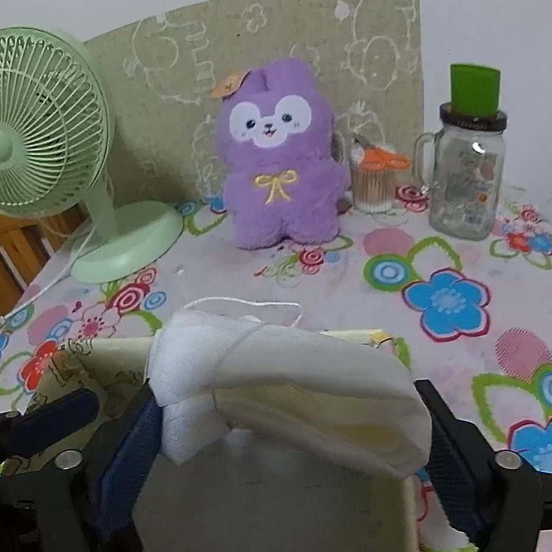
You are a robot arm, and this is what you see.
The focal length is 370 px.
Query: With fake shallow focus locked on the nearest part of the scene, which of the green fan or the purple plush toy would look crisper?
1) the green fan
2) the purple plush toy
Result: 1) the green fan
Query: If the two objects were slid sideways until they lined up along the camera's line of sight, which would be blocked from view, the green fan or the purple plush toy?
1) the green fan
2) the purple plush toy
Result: 2) the purple plush toy
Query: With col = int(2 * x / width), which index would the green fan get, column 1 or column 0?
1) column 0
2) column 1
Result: 1) column 0
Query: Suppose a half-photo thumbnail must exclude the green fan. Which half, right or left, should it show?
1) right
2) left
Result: 1) right
